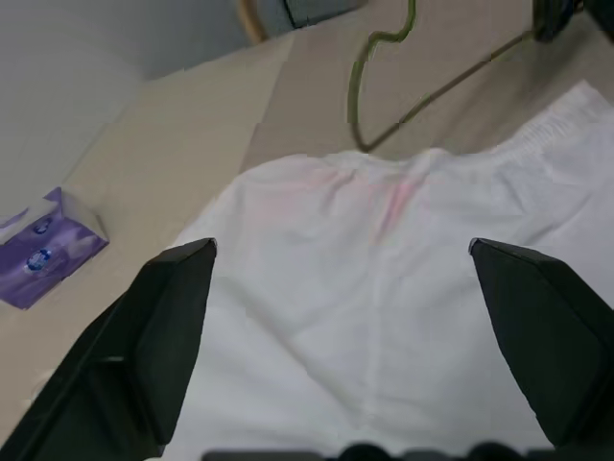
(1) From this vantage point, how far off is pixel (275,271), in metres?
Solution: 0.298 metres.
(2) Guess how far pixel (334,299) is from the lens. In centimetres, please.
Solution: 25.9 centimetres.
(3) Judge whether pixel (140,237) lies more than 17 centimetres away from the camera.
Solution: Yes.
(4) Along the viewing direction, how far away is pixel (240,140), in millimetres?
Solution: 479 millimetres.
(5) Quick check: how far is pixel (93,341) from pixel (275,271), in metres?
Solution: 0.235 metres.
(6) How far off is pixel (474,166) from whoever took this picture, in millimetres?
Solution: 285 millimetres.
